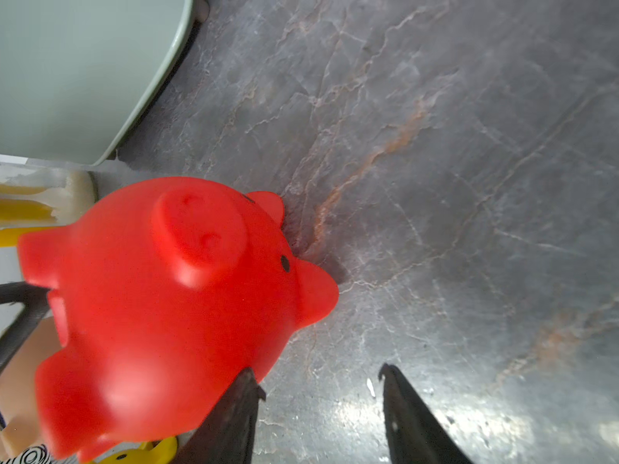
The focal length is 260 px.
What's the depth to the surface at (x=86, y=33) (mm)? 159 mm
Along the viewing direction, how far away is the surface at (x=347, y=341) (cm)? 14.7 cm
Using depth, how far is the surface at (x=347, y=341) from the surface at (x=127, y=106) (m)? 0.237 m
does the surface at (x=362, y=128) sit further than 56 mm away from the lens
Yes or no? yes
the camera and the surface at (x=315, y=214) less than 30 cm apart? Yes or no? yes
